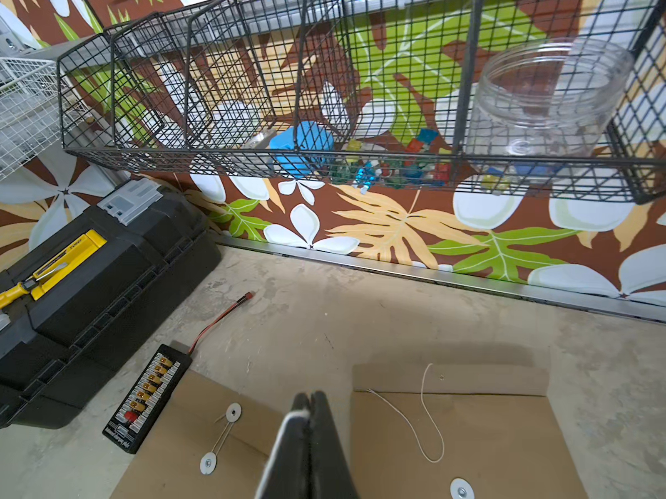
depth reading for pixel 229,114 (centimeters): 41.5
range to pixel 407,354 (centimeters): 43.1
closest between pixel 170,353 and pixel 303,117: pixel 303,117
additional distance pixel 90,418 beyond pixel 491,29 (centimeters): 17.2
